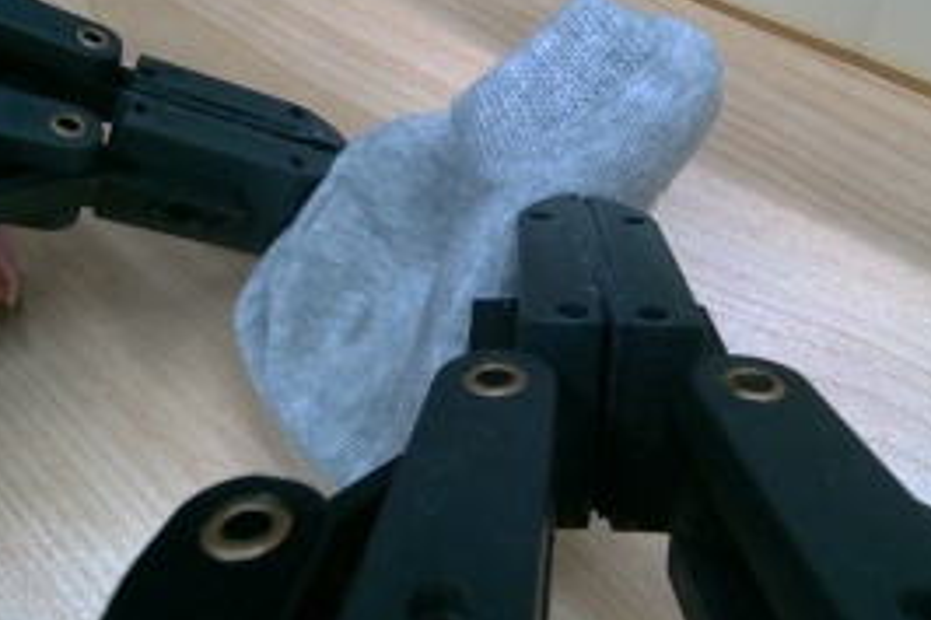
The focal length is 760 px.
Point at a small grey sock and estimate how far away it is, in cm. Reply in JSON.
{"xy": [582, 120], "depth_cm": 9.5}
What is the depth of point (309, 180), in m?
0.134
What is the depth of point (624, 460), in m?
0.076
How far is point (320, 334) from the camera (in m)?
0.110
